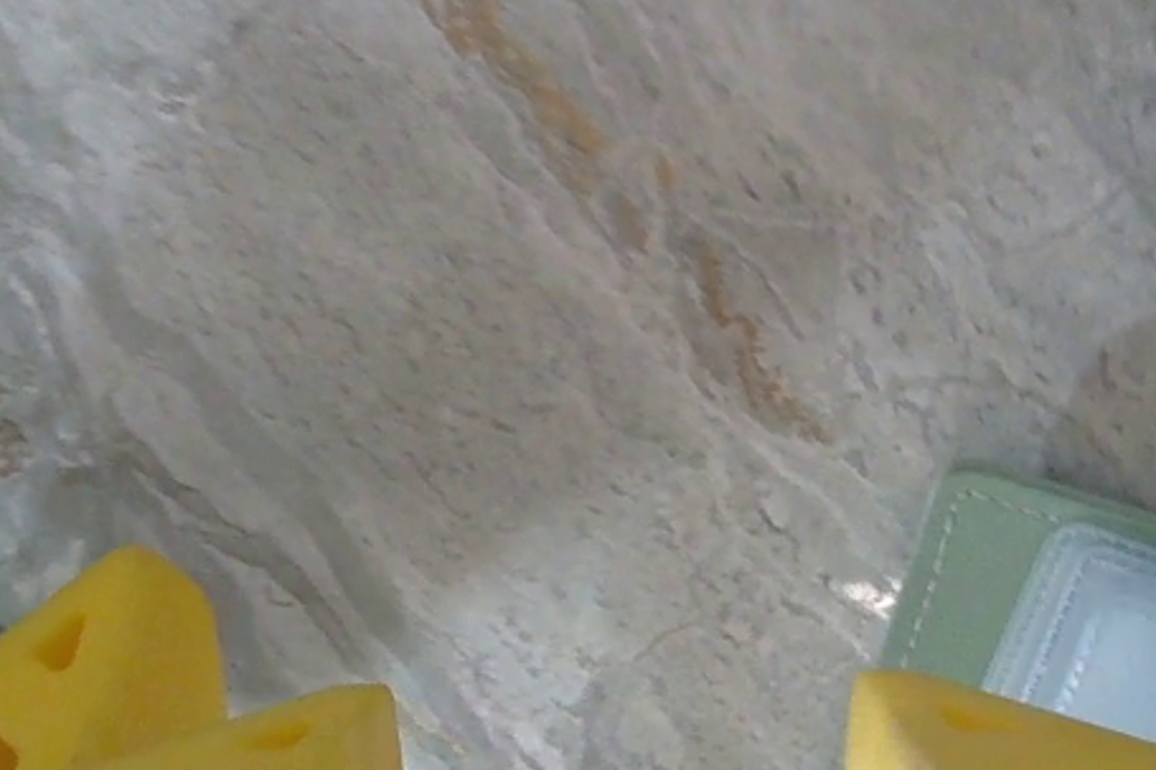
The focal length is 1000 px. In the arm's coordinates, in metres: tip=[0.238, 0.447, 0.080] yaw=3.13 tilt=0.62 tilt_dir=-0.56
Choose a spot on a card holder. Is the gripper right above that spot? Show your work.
Card holder: at (943, 588)
Where the gripper would land: (832, 538)
Offset right in the image ≈ 0.016 m
Offset up in the image ≈ -0.005 m
Image right, in the arm's axes = (cos(yaw), sin(yaw)) = (cos(3.13), sin(3.13)) = (-1.000, 0.012)
Image up, in the arm's axes = (-sin(yaw), cos(yaw)) = (-0.012, -1.000)
Move = offset right × image right + offset up × image up = 0.016 × (-1.000, 0.012) + (-0.005) × (-0.012, -1.000) = (-0.016, 0.005) m
Target = tip + move = (0.238, 0.447) + (-0.016, 0.005) = (0.222, 0.452) m
Length of the move = √((-0.016)² + 0.005²) = 0.017 m
Lined up (within 0.02 m)? 0.017 < 0.02, so yes
